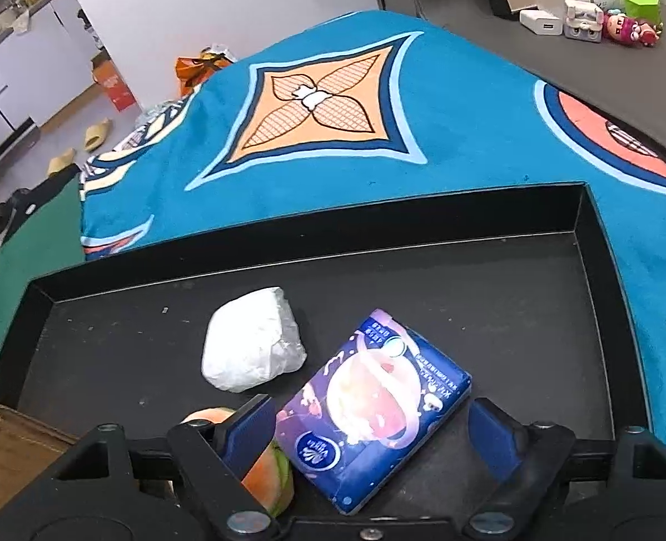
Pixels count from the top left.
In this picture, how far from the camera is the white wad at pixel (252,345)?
7.0 inches.
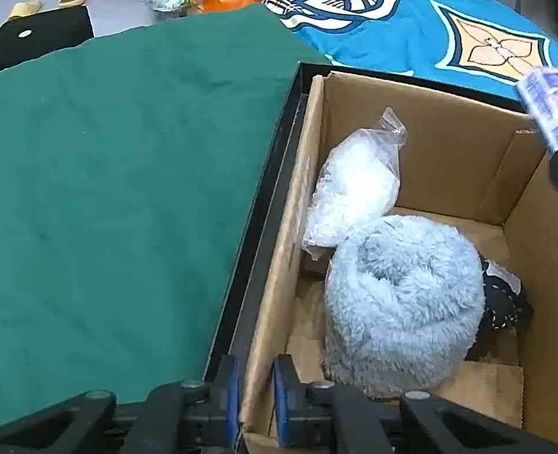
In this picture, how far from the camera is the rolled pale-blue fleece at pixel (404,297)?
7.0 inches.
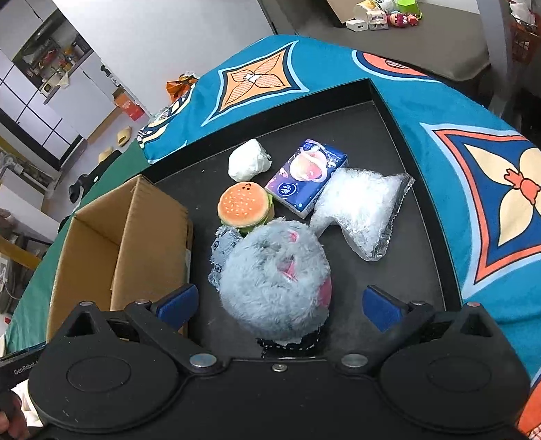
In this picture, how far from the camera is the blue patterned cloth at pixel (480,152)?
7.3 inches.
